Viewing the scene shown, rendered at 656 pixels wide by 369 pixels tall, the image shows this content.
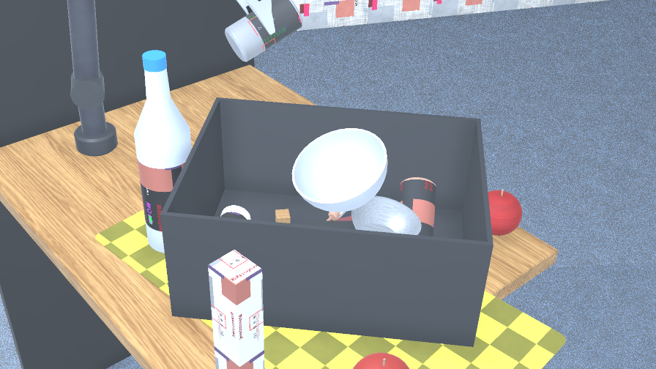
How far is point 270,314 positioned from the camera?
3.327 feet

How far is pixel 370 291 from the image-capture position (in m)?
0.972

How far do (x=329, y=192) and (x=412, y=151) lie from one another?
0.602ft

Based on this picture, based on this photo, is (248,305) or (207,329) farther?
(207,329)

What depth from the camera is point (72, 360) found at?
1.711m

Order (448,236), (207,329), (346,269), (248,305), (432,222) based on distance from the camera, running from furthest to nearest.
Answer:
(448,236), (432,222), (207,329), (346,269), (248,305)

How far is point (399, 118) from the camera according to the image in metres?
1.163

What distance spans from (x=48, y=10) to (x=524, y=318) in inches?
35.99

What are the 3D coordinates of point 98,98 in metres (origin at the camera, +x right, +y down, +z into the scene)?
(-0.383, -0.143, 1.293)

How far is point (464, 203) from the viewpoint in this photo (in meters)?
1.213

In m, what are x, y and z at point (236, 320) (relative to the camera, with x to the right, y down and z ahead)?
(-0.100, 0.148, 0.844)

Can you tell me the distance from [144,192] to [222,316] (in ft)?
0.991

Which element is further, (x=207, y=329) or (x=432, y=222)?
(x=432, y=222)

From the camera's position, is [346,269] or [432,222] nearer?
[346,269]

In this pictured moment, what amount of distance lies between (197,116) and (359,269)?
2.090 feet

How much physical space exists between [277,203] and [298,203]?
1.34 inches

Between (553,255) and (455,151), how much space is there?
0.215 meters

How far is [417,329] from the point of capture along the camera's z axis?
1.000m

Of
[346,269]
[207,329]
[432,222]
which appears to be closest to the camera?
[346,269]

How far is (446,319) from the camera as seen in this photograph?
985 millimetres

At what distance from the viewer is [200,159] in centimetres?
108.9

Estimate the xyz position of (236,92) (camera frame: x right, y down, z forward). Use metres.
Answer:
(-0.184, -0.184, 1.556)

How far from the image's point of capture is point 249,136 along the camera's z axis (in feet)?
3.970
